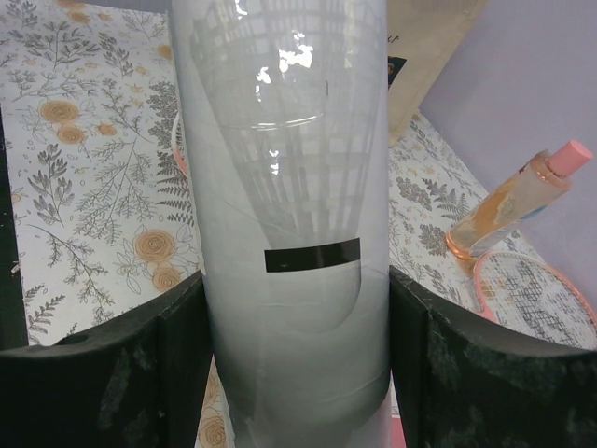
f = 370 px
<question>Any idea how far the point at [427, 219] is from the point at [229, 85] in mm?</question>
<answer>about 523 mm</answer>
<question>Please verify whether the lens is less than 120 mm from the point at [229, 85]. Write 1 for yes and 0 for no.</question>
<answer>1</answer>
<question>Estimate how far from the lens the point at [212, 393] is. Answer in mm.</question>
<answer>about 314 mm</answer>
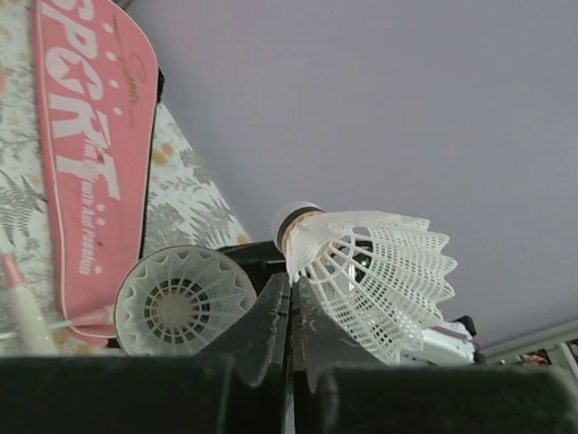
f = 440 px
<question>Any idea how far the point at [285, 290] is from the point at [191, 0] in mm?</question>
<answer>about 935 mm</answer>
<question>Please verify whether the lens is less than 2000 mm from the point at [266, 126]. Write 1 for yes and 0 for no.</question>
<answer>1</answer>
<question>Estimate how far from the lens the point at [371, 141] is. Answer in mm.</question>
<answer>about 844 mm</answer>
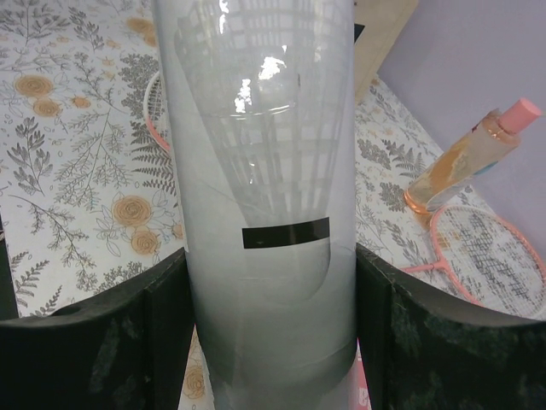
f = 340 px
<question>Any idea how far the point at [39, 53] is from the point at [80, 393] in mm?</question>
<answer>about 532 mm</answer>
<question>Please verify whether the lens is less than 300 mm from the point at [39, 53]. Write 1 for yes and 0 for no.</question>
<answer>0</answer>
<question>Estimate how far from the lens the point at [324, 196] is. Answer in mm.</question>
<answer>about 96 mm</answer>
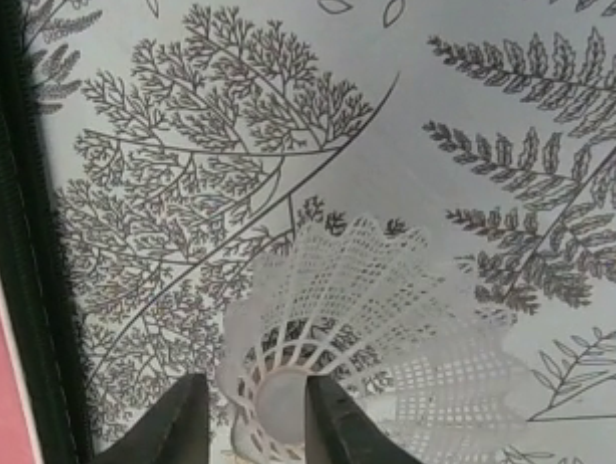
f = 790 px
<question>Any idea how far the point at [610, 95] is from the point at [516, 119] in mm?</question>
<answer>about 18 mm</answer>
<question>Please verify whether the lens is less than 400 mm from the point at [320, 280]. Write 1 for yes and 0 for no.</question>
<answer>1</answer>
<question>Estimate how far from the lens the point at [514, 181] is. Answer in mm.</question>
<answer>about 172 mm</answer>
